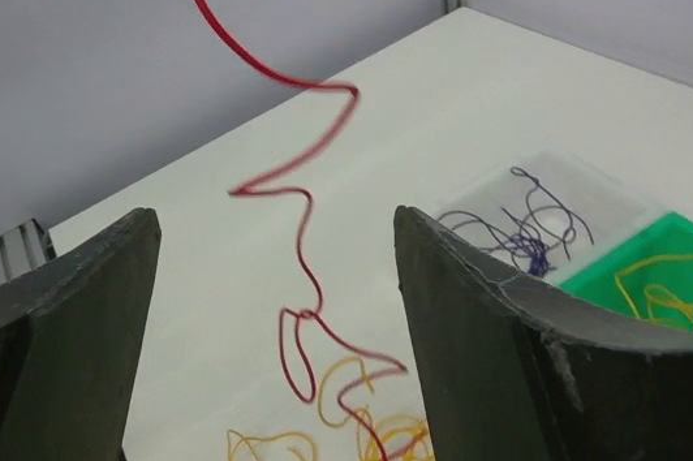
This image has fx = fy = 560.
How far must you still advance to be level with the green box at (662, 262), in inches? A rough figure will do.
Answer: 4 inches.
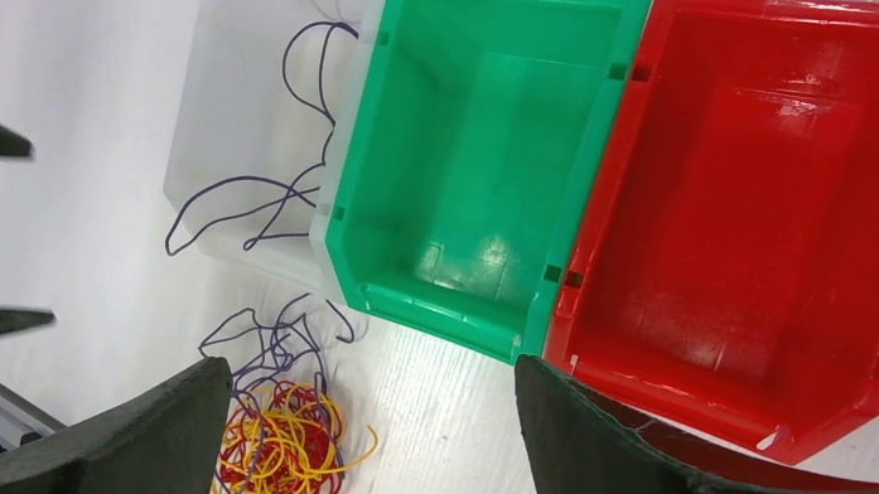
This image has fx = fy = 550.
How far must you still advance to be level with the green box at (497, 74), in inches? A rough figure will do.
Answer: 9 inches.
